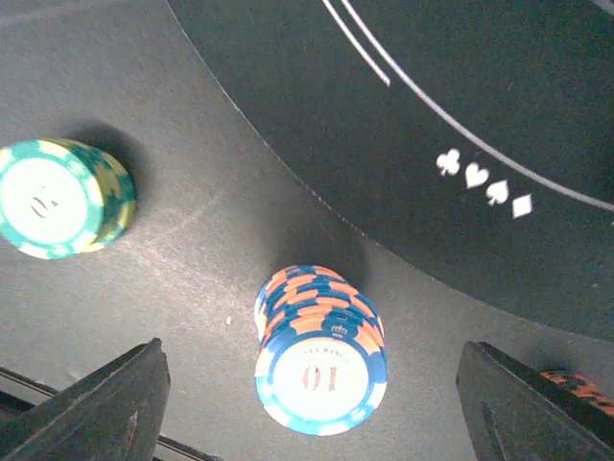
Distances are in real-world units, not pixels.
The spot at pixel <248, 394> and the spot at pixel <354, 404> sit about 63 mm from each other.
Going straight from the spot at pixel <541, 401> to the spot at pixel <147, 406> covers 79 mm.
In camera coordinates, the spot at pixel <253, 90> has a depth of 131 mm.
